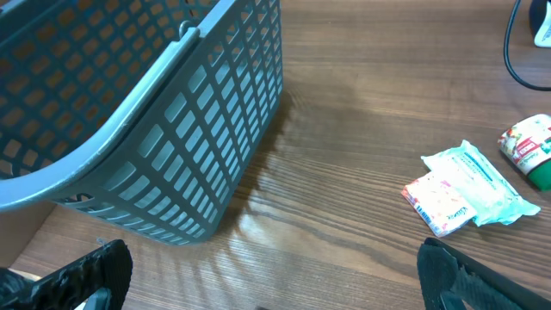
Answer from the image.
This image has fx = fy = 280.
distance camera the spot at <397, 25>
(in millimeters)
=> Looks like 628 millimeters.
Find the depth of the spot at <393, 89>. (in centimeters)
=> 52.4 centimeters.
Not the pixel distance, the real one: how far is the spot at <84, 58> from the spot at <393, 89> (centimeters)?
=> Estimated: 52.0 centimeters.
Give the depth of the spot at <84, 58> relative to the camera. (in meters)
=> Roughly 0.414 meters.
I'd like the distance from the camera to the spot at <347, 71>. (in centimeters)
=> Close to 57.3 centimeters.
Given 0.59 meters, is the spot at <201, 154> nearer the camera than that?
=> Yep.
